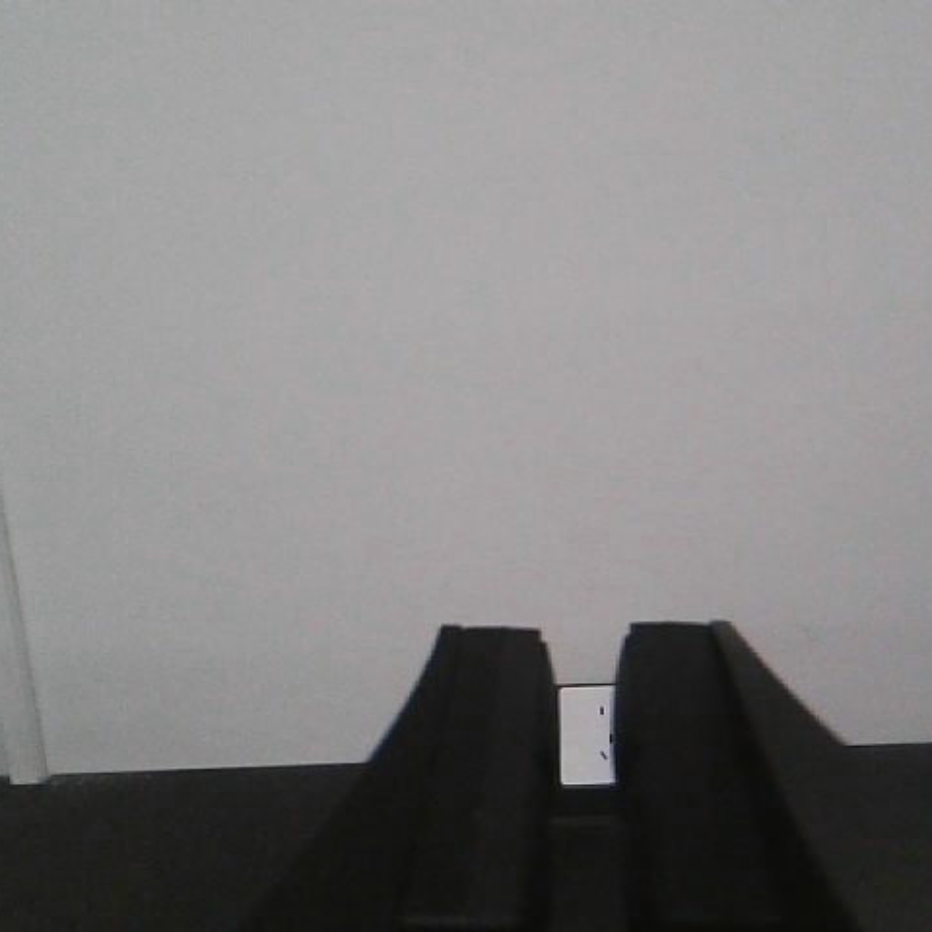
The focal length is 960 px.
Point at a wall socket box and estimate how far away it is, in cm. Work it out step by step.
Pixel: (585, 707)
Opposite edges: (585, 686), (587, 785)
Apparent size = sqrt((587 - 585)^2 + (785 - 686)^2) = 99 px
Real size: about 8.3 cm
Depth = focal length * real size / apparent size = 960 * 8.3 / 99 = 80.5 cm
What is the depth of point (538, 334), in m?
0.772
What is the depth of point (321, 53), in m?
0.716
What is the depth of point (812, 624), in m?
0.841
